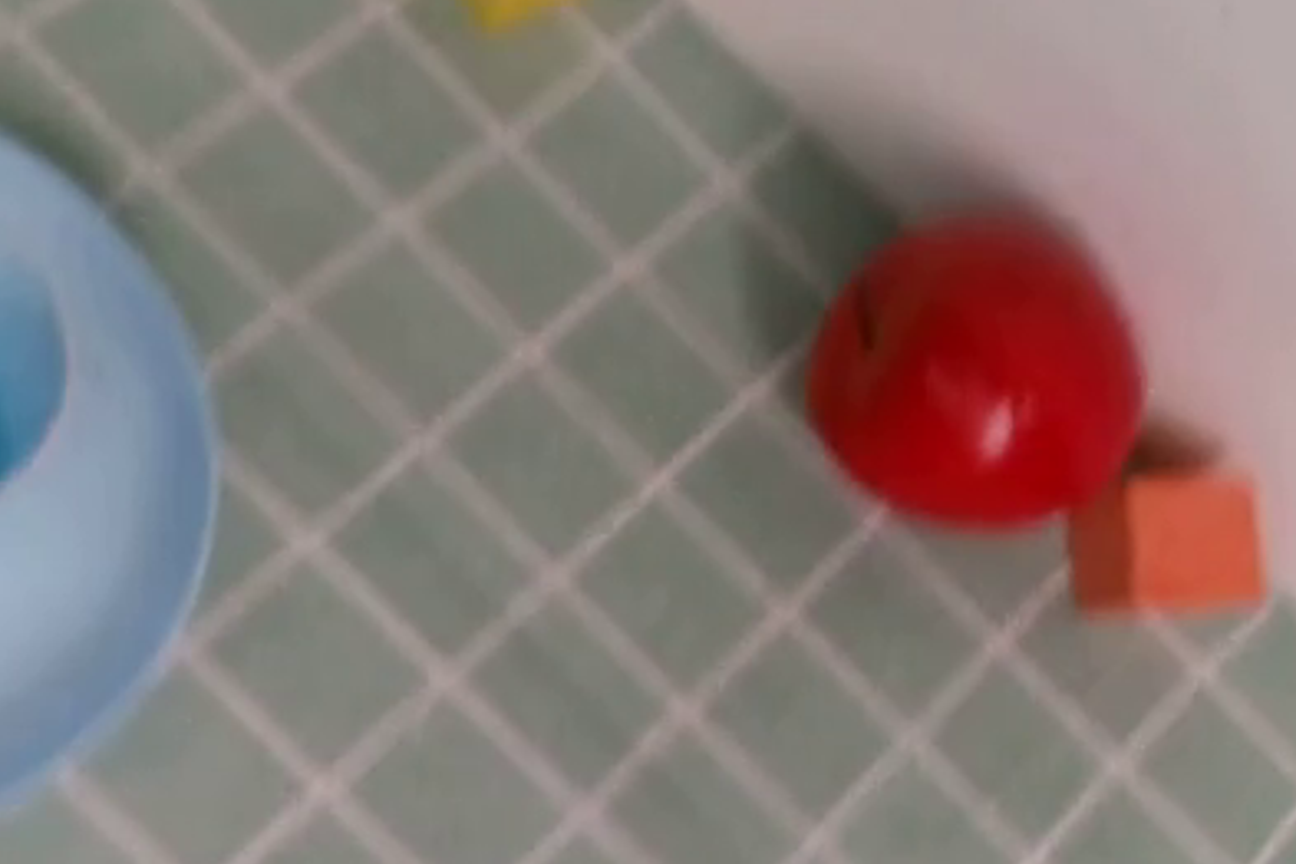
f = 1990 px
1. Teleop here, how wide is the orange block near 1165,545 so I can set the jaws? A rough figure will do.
The width of the orange block near 1165,545 is 5 cm.
